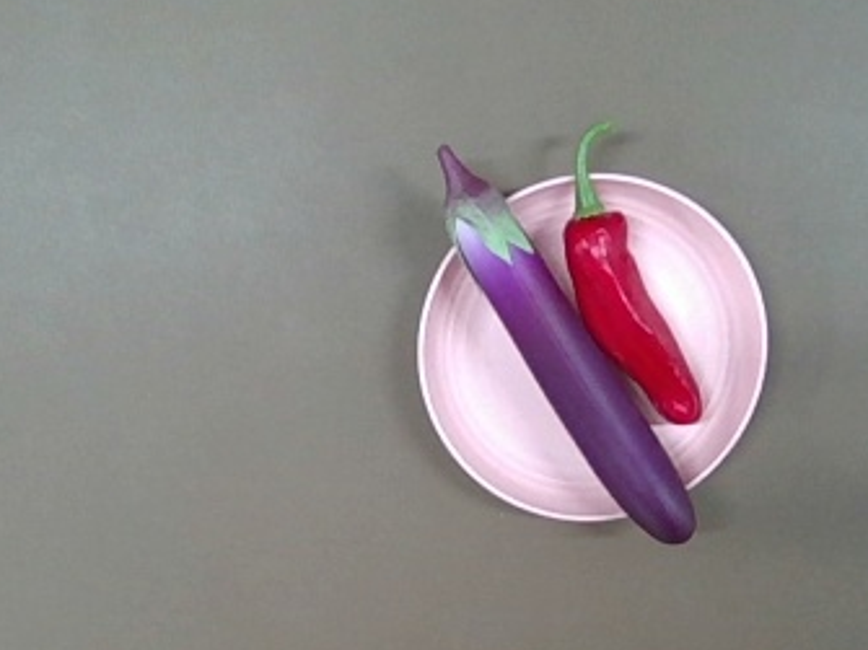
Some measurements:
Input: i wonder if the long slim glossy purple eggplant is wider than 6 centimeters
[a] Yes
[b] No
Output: [b] No
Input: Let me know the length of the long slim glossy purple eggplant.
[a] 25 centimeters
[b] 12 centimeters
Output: [a] 25 centimeters
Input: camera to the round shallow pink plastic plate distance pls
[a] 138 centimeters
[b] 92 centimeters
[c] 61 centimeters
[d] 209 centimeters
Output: [c] 61 centimeters
